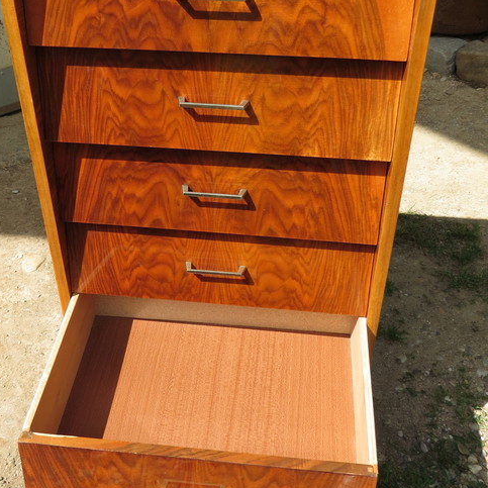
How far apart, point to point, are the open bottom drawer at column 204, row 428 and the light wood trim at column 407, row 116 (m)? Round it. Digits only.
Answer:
0.6
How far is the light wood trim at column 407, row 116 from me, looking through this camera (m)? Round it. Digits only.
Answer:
1.4
